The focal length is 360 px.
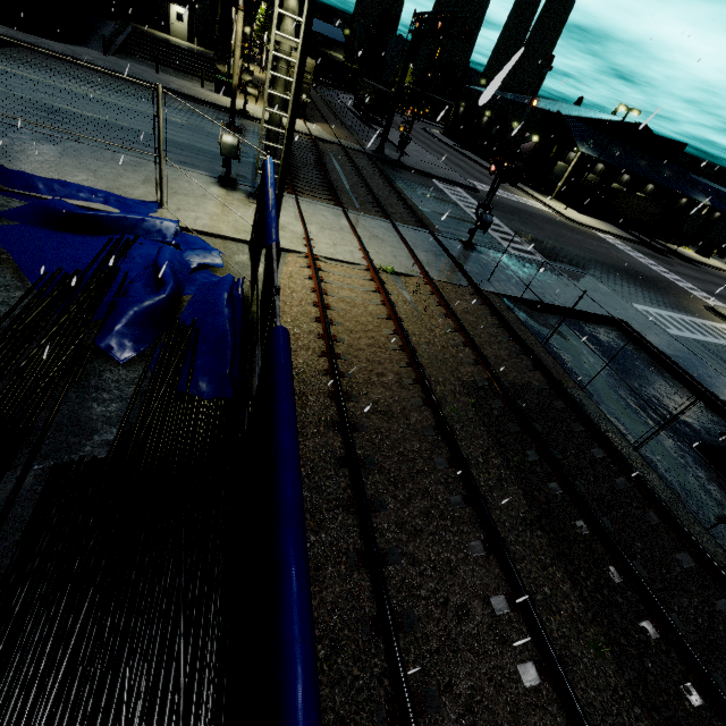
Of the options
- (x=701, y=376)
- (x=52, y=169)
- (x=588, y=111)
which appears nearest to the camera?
(x=52, y=169)

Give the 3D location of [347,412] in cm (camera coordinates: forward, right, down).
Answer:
(659, -28, 90)

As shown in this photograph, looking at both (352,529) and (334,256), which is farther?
(334,256)

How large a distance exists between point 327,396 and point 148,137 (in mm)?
16552

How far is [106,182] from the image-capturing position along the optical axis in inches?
434

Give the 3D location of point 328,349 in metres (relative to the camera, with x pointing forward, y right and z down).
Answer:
(8.05, -0.77, -0.29)

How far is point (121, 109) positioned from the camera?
18.1m

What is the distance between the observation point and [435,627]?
15.0 ft

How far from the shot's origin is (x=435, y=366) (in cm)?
903

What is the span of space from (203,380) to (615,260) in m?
33.0

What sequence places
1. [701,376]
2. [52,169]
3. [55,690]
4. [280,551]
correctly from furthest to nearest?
[701,376], [52,169], [55,690], [280,551]

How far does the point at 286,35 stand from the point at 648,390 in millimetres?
16391

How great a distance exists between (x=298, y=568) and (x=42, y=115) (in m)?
20.5

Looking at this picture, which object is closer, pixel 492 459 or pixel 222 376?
pixel 222 376

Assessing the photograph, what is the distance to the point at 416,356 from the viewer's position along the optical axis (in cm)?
867

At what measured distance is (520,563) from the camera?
18.4ft

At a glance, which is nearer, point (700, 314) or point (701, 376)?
point (701, 376)

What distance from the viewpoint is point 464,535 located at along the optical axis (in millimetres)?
5680

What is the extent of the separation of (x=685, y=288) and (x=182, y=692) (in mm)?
38520

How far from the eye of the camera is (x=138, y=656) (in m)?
3.52

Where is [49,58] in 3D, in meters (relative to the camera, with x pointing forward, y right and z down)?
(21.25, -18.36, -17.83)

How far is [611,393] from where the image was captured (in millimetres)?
11922

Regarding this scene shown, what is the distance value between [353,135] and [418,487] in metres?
34.8
